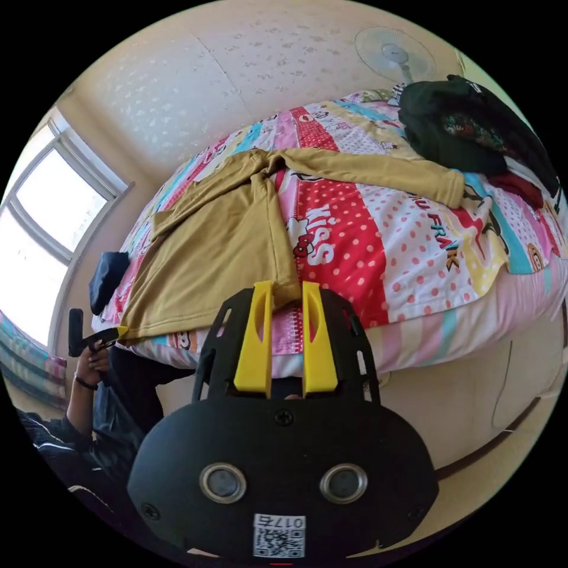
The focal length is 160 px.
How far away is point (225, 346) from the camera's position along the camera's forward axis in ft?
0.241

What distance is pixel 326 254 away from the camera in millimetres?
184

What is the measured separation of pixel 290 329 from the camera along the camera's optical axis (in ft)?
0.566

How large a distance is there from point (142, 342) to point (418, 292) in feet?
1.541

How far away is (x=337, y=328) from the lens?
82mm

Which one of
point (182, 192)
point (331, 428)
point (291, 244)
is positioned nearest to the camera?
point (331, 428)

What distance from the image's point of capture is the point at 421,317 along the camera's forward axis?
12.4 centimetres

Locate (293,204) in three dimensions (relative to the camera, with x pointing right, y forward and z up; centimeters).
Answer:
(1.6, 25.1, 14.0)

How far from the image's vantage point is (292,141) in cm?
43.7

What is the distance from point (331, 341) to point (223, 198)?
0.383 m

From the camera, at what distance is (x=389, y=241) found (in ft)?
0.499

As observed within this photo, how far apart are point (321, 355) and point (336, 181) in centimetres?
30.3

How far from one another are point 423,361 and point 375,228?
6.35 inches

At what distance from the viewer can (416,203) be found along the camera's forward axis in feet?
0.554

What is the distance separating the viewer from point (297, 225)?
22.5 centimetres

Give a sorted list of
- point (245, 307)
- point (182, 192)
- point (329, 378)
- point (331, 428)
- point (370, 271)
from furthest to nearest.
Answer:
point (182, 192)
point (370, 271)
point (245, 307)
point (329, 378)
point (331, 428)

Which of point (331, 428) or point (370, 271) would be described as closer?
point (331, 428)

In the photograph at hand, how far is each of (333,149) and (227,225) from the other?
1.093ft

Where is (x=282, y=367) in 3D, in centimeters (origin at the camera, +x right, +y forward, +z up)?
(-0.2, 17.9, -9.0)

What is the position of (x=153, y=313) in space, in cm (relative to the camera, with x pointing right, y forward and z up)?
(-25.6, 26.4, -4.6)

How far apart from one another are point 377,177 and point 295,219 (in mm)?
168

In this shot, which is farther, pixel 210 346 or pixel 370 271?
pixel 370 271

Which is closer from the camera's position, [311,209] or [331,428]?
[331,428]
